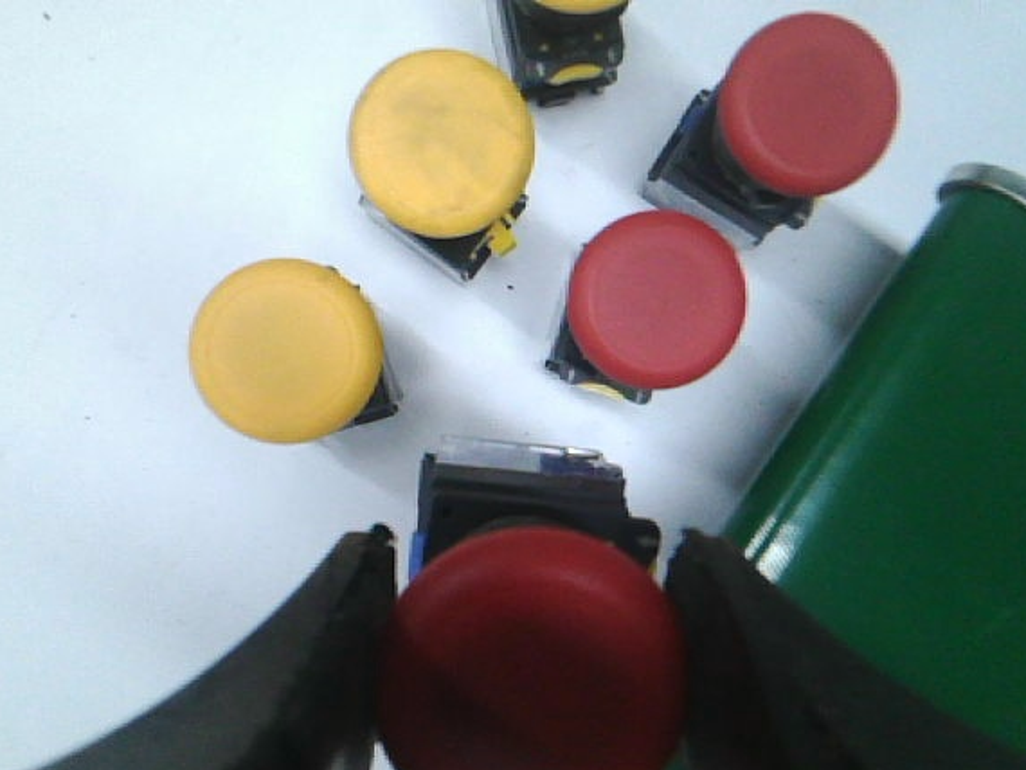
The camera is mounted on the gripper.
Moving sideways at a steady speed, the outer yellow button at x=285, y=337 would exit the picture quickest by heading which way, right or left?
Left
If the red button at x=533, y=673 drifted to the right in the image, would it gain clearance from the outer yellow button at x=285, y=337?
Yes
